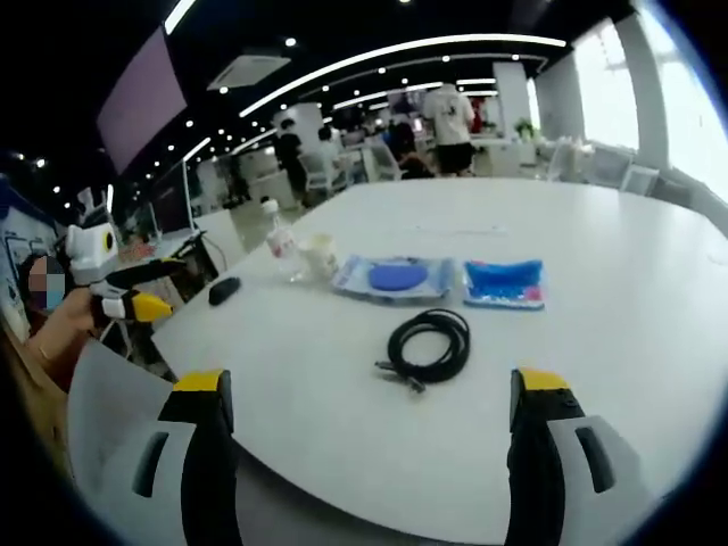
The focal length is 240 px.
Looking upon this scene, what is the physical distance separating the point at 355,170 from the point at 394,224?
118.98 inches

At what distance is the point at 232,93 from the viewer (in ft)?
9.764

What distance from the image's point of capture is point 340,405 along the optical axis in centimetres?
24.1

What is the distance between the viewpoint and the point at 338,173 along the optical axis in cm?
300.3

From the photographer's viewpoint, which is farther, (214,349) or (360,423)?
(214,349)

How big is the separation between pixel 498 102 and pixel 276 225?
5552 millimetres

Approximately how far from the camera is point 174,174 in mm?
561

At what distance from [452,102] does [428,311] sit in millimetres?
2605

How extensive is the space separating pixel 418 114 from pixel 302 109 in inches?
108.58

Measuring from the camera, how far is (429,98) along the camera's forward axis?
6.892 ft

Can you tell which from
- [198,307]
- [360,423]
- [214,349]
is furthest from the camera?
[198,307]

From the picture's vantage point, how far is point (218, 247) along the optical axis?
5.947 feet

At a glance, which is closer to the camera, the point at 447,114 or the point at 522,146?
the point at 447,114

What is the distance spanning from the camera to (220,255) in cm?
182.1

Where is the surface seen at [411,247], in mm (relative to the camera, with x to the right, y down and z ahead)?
(93, -46, 526)

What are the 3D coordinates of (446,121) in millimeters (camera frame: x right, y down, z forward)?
(824, -1565, 2133)

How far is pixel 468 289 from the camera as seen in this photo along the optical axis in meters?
0.338

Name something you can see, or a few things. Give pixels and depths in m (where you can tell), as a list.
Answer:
- pale cup (320, 255): 0.440 m
- coiled black cable (429, 345)
- red label (278, 250): 0.482 m
- blue packet (504, 283): 0.330 m
- blue disc (396, 276): 0.418 m
- white counter (637, 297)
